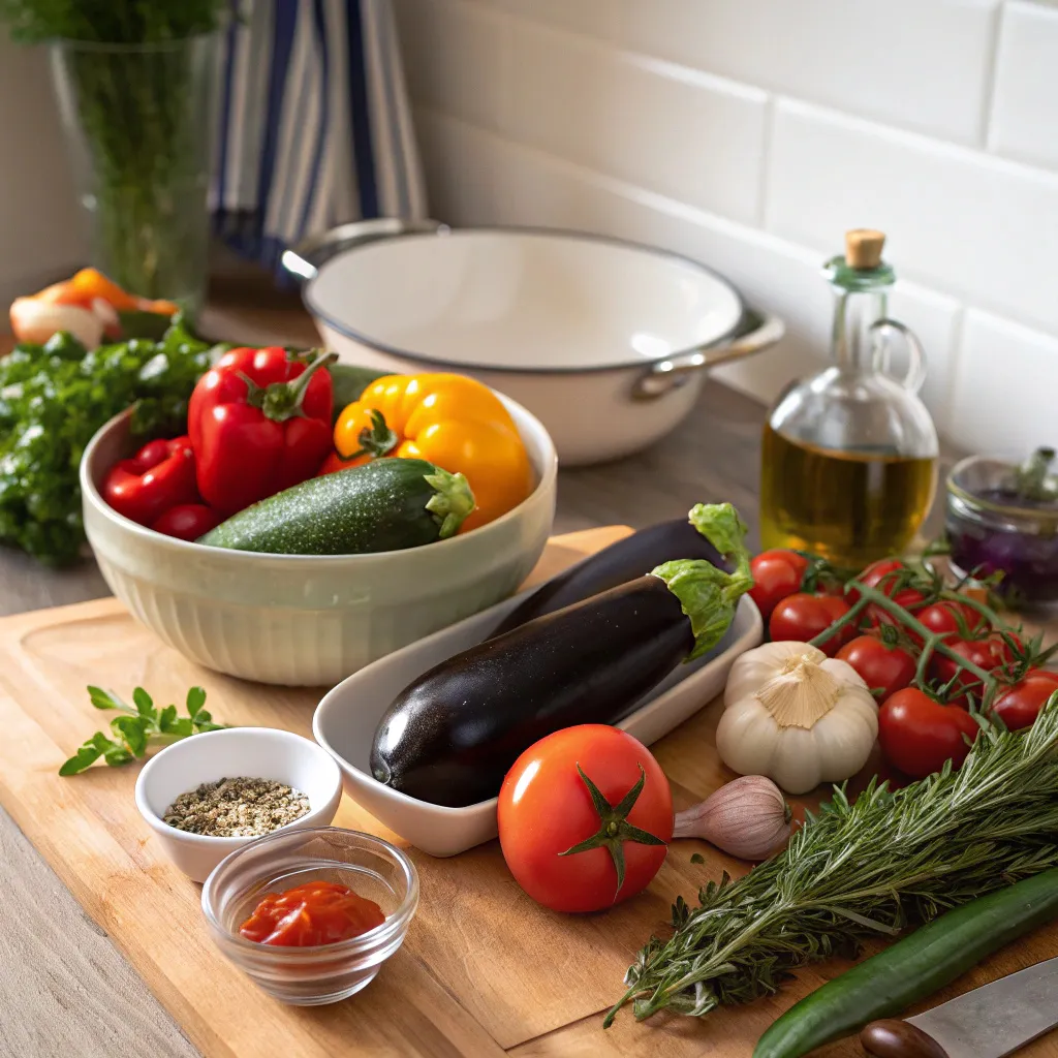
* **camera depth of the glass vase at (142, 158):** 1458 millimetres.
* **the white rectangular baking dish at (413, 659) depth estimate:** 994 millimetres.
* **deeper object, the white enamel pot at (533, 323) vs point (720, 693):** The white enamel pot at (533, 323).
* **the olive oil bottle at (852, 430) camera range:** 1120 millimetres.
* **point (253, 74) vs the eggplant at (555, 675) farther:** Point (253, 74).
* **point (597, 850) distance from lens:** 872 millimetres.
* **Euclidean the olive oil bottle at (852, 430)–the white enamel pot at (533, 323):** 378 millimetres.
